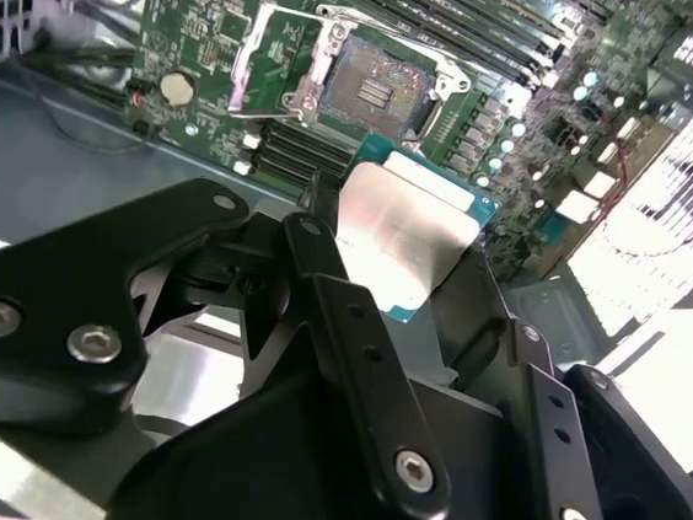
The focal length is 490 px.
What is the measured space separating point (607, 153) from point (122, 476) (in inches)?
12.82

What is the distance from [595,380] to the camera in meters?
0.109

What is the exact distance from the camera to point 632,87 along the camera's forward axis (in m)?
0.295

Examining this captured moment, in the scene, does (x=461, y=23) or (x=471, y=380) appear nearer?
(x=471, y=380)

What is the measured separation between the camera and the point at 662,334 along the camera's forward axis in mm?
234

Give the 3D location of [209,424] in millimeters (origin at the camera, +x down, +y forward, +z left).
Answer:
(22, 65, 18)

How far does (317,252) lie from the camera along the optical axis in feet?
0.346

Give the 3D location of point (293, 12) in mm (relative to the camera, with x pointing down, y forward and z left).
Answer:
(-143, 282, 31)

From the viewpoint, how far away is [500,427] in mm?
86

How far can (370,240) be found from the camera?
0.145m

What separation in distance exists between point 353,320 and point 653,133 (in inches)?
11.45

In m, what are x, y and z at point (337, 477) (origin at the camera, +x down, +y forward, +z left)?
(0.029, 0.065, 0.001)

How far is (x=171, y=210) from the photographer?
9.8 cm

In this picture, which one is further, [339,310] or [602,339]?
[602,339]

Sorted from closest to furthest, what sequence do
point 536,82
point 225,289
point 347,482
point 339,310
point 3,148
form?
point 347,482
point 339,310
point 225,289
point 3,148
point 536,82

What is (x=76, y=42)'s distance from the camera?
0.313 metres

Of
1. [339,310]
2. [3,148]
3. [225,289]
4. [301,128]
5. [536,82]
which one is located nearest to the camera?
[339,310]

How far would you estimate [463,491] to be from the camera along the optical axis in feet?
0.230

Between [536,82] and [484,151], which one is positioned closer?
[536,82]

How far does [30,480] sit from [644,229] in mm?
302

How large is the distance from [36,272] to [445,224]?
105mm

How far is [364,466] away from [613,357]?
230 millimetres

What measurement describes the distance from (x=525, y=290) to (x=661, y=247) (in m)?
0.088
